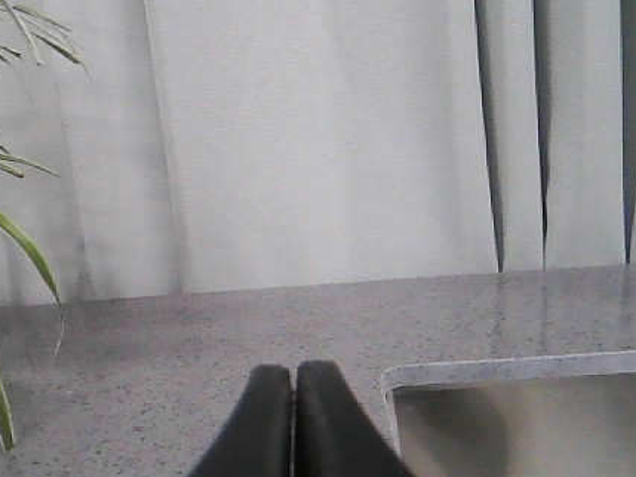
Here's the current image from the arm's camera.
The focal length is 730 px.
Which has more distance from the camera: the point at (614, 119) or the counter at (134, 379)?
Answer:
The point at (614, 119).
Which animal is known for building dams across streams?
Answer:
The beaver is known for building dams across streams.
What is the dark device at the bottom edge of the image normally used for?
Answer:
It is a gripper, which is normally used for grasping and holding objects.
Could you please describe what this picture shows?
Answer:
The picture shows a speckled grey surface with a rectangular recess at the lower right, pale vertical panels or curtains behind it, long green leaves at the left, and a dark gripper at the bottom.
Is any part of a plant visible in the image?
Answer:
Yes, some long, narrow green leaves are visible.
